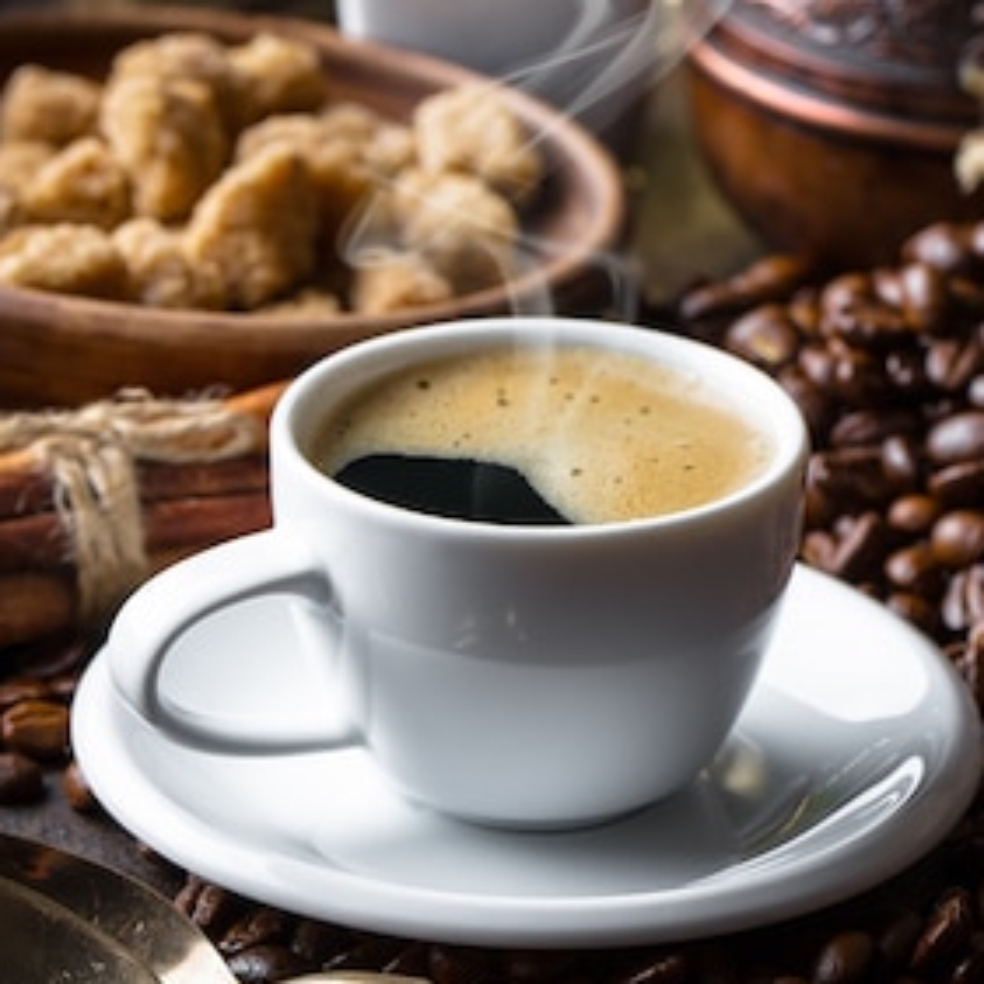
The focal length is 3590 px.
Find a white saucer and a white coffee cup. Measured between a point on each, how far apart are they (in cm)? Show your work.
White saucer: at (614, 884), depth: about 47.3 cm
White coffee cup: at (506, 604), depth: about 45.6 cm
Gap in the image plane: about 4.0 cm
Depth gap = 47.3 - 45.6 = 1.7 cm
Straight-line distance = sqrt(gap in the image plane^2 + depth gap^2) = sqrt(4.0^2 + 1.7^2) = 4.3 cm
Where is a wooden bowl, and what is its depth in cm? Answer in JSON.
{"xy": [68, 330], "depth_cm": 57.3}
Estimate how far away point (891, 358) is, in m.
0.594
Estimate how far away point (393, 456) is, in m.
0.481
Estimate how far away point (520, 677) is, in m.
0.463
